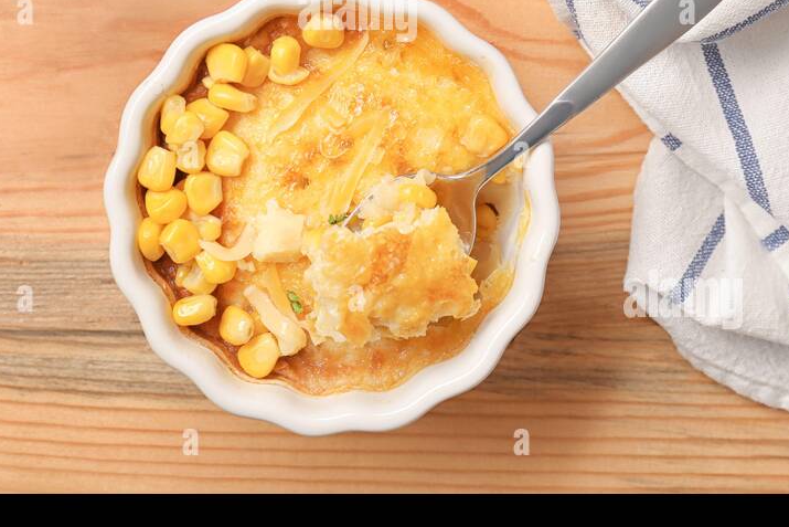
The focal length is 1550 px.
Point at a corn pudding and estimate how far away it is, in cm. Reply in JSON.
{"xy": [300, 191], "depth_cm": 41.0}
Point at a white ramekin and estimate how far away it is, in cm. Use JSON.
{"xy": [280, 394], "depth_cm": 40.5}
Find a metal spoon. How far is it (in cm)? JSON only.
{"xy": [601, 71], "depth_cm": 38.9}
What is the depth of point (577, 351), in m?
0.44
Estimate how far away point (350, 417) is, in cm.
40.1
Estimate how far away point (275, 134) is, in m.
0.41
